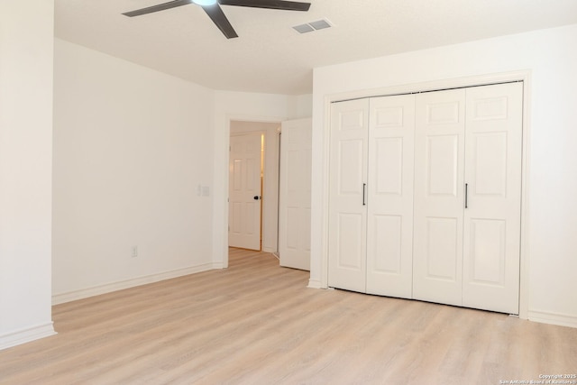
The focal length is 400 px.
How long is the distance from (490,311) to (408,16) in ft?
8.64

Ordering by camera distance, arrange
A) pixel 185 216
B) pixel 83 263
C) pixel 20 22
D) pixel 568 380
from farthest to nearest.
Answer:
pixel 185 216
pixel 83 263
pixel 20 22
pixel 568 380

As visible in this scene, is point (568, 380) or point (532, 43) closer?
point (568, 380)

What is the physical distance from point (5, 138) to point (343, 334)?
2703 mm

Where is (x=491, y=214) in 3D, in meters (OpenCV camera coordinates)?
(1.82, 0.19, 3.55)

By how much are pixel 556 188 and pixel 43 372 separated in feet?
12.8

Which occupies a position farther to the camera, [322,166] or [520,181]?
[322,166]

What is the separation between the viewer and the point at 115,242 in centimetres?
427

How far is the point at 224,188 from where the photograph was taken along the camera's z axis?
5570 mm

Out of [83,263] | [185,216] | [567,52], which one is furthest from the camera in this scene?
[185,216]

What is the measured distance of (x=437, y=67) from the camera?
12.4ft

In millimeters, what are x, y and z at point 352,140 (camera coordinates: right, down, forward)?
(679, -559, 4250)

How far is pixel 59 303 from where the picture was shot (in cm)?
370

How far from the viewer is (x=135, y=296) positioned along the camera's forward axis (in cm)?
402

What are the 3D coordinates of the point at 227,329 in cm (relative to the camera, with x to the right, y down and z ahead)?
(-47, 105, 304)

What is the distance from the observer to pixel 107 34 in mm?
3592

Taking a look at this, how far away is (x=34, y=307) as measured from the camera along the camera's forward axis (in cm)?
279

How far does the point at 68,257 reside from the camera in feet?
12.5

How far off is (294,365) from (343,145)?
8.26ft

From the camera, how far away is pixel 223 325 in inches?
124

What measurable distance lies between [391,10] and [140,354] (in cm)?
301

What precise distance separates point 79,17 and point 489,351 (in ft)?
13.1

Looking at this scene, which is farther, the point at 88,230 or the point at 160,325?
the point at 88,230
